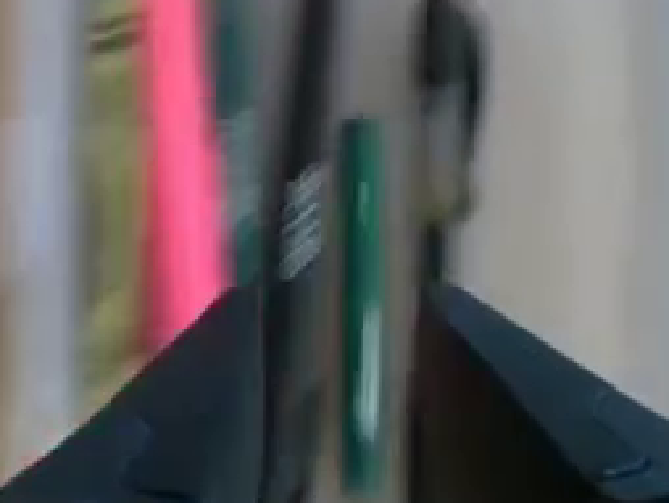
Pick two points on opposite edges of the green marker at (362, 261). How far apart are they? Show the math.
Physical size ≈ 7.2 cm
Opposite edges: (362, 119), (362, 496)
Apparent size = 496 - 119 = 377 px
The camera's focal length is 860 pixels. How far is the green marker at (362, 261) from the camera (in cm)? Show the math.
Distance = focal length × physical size / apparent size = 860 × 7.2 / 377 = 16.4 cm
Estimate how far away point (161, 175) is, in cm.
15.6
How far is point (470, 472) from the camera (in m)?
0.081
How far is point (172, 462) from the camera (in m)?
0.063
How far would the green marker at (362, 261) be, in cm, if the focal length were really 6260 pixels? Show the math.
Distance = focal length × physical size / apparent size = 6260 × 7.2 / 377 = 119.6 cm
